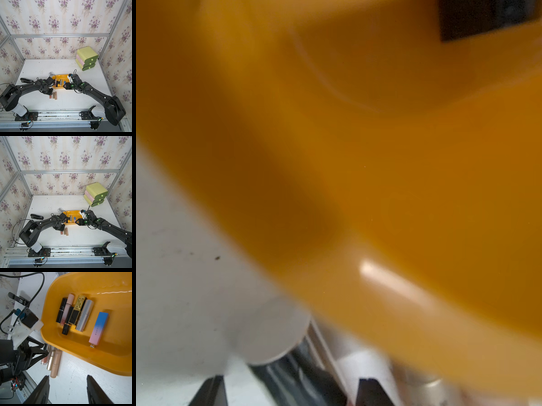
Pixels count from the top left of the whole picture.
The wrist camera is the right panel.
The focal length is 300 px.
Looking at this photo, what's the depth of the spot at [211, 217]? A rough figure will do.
The spot at [211, 217] lies at roughly 0.08 m from the camera.
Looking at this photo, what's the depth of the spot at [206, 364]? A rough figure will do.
The spot at [206, 364] lies at roughly 0.09 m from the camera.
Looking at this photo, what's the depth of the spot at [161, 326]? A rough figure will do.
The spot at [161, 326] lies at roughly 0.09 m from the camera.
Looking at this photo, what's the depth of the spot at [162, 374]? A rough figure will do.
The spot at [162, 374] lies at roughly 0.09 m from the camera.
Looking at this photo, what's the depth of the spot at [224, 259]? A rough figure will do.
The spot at [224, 259] lies at roughly 0.09 m from the camera.
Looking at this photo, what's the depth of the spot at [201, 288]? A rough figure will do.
The spot at [201, 288] lies at roughly 0.09 m from the camera.
